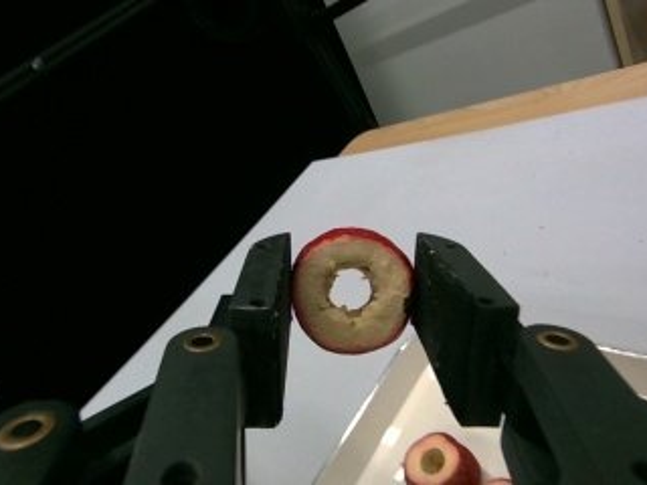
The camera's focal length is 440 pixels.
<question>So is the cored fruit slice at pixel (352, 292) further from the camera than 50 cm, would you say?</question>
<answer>no</answer>
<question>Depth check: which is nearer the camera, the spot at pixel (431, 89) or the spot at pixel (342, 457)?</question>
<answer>spot at pixel (342, 457)</answer>
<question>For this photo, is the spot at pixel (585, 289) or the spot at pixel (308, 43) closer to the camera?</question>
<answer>spot at pixel (585, 289)</answer>
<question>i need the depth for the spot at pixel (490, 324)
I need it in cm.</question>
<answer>7.1</answer>
